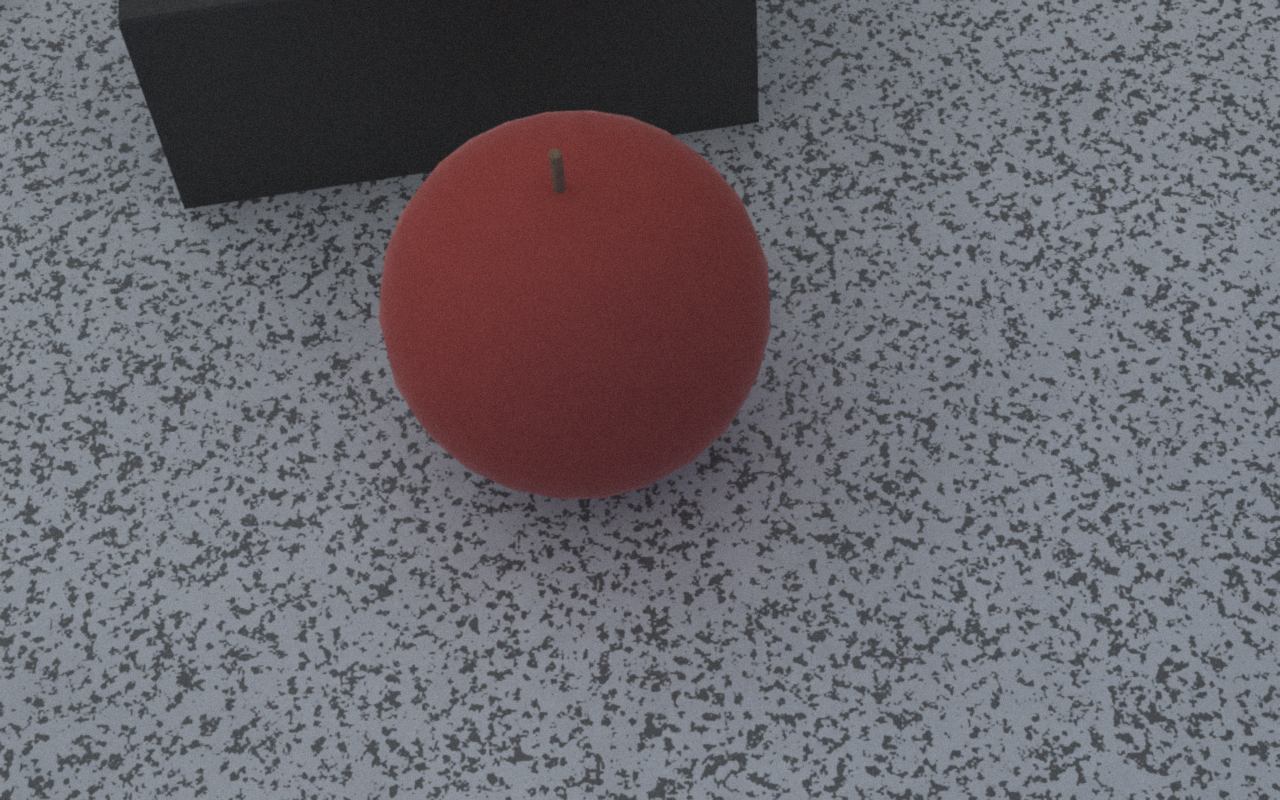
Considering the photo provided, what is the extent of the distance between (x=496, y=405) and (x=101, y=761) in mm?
109

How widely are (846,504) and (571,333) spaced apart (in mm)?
84

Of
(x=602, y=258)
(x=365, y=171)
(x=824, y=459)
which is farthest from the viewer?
(x=365, y=171)

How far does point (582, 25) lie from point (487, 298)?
100 millimetres

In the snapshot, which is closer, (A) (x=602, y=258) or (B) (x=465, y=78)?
(A) (x=602, y=258)

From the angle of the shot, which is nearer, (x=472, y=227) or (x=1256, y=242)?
(x=472, y=227)

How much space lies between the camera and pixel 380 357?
48.7 centimetres

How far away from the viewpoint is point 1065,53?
0.527 meters

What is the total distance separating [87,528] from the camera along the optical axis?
0.466 meters

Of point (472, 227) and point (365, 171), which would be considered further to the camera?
point (365, 171)

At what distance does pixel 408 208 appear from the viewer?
1.426ft

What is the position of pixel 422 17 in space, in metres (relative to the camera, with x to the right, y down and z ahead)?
(-0.048, -0.084, 0.475)

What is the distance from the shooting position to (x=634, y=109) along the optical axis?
1.671ft

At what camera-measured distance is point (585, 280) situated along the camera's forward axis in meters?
0.408

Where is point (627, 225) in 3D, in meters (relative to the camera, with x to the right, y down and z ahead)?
(-0.002, -0.033, 0.412)

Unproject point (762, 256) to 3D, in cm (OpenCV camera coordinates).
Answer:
(2.5, -2.9, 43.8)

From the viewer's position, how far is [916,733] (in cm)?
42.7

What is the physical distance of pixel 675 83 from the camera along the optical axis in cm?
50.4

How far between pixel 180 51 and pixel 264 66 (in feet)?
0.061

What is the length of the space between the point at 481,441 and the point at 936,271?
0.126 metres

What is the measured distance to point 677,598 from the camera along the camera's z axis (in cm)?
44.8

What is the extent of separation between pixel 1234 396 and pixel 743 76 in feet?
0.438

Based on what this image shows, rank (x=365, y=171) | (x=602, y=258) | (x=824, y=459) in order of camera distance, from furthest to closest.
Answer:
(x=365, y=171) → (x=824, y=459) → (x=602, y=258)
